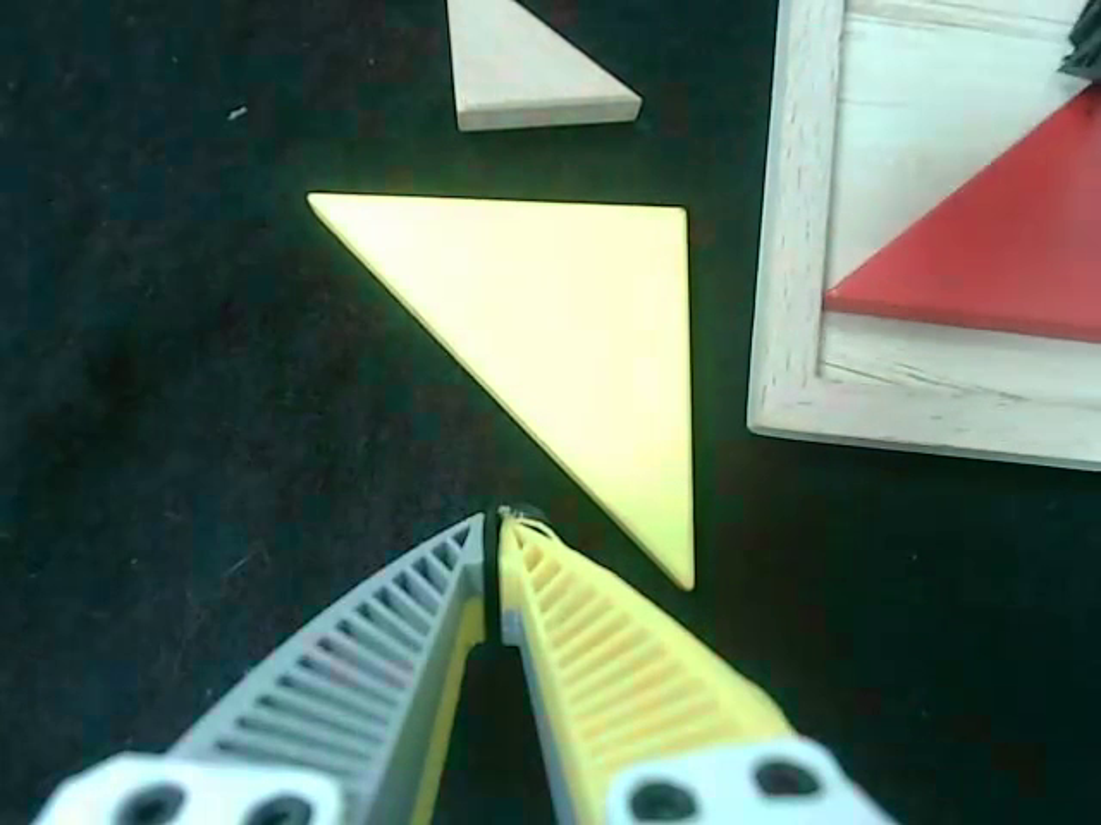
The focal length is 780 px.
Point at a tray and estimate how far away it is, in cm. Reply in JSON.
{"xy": [790, 344], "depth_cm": 14.0}
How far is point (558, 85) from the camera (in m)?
0.147
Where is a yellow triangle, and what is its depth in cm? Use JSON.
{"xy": [568, 344], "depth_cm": 14.1}
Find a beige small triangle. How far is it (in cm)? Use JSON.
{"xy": [525, 78], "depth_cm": 14.7}
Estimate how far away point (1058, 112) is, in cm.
14.7
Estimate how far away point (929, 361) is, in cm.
14.3
